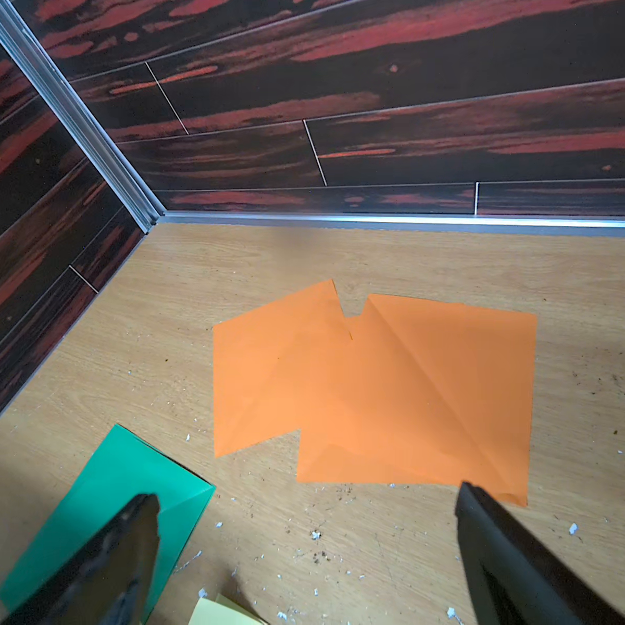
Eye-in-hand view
Which is nearer the fingertip pads, the orange sheet seen at x=402, y=387 or the green paper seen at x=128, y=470? Format: JSON
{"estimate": "orange sheet"}
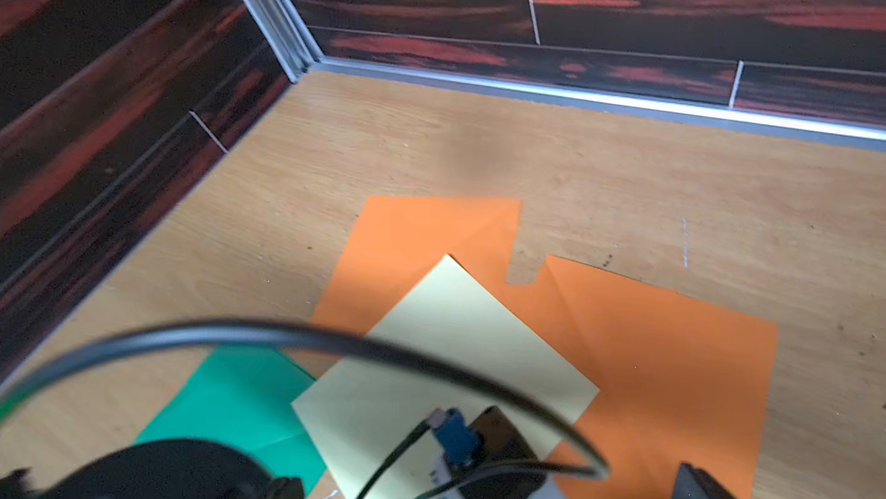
Which is nearer the fingertip pads, the green paper seen at x=231, y=408 or the orange paper seen at x=676, y=358? Format: JSON
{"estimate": "orange paper"}
